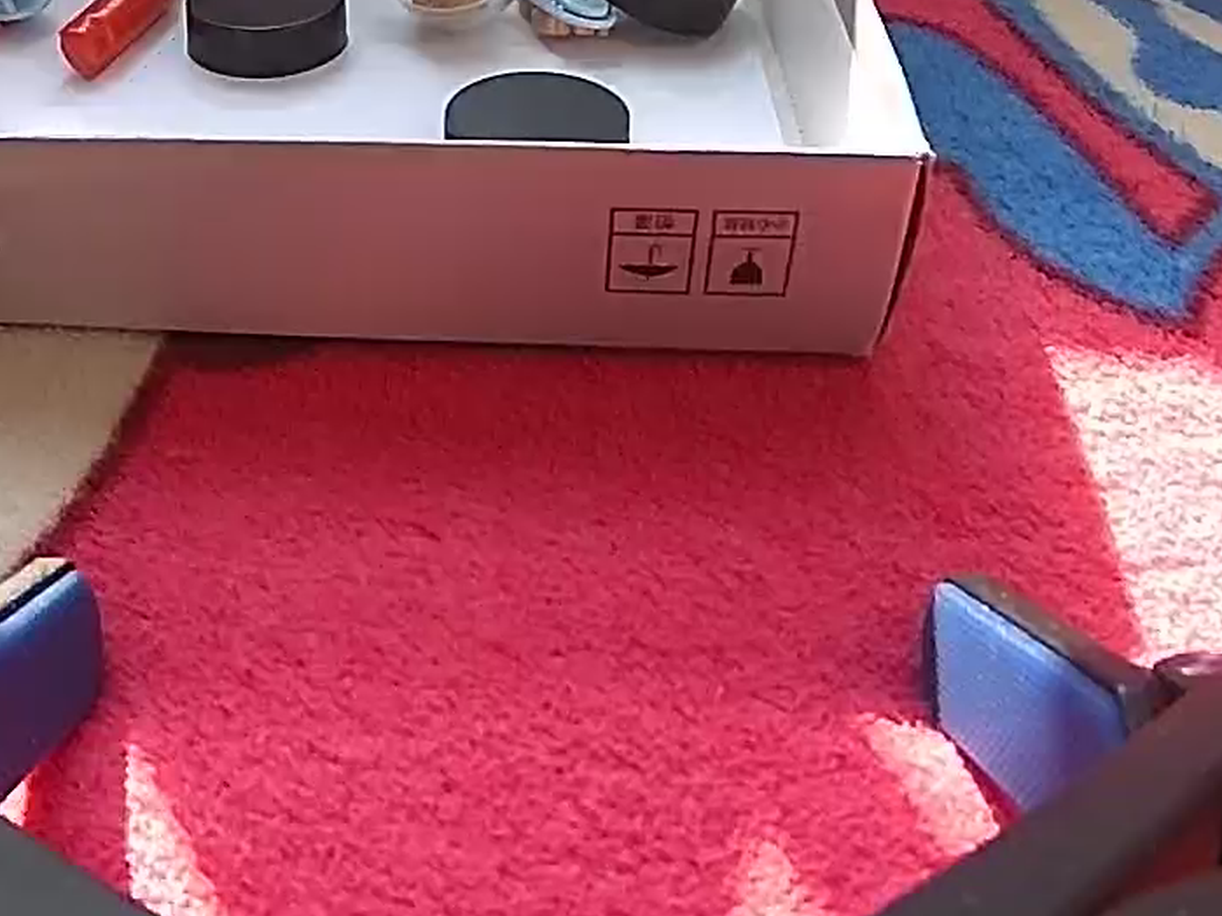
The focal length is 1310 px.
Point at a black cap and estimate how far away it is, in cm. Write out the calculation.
Pixel: (261, 23)
Edges: (184, 20), (347, 20)
Apparent span = 347 - 184 = 163 px
Actual span ≈ 3.3 cm
Distance = focal length · actual span / apparent span = 1310 · 3.3 / 163 = 26.5 cm
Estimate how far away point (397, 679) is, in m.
0.147
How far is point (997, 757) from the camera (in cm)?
12.2
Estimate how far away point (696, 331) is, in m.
0.188
